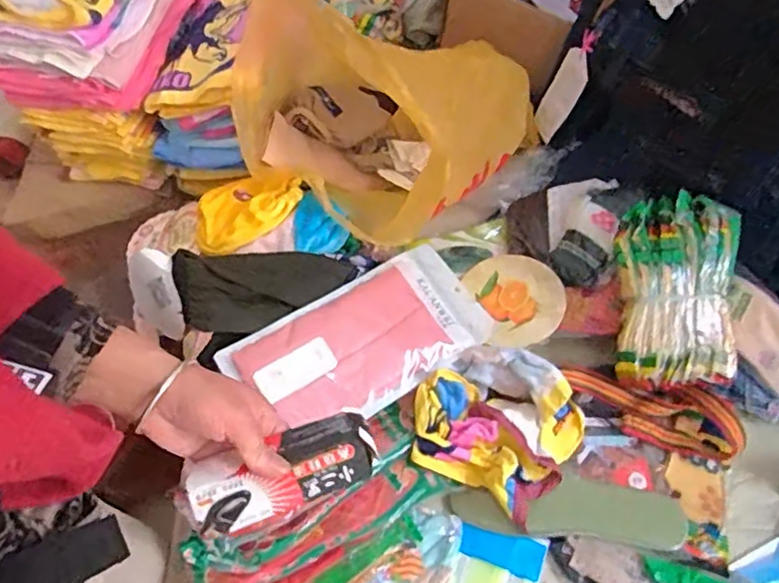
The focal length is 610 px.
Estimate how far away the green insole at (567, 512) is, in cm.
65.3
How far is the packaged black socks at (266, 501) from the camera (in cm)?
44.6
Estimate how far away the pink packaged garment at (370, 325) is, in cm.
71.1
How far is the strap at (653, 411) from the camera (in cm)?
71.0
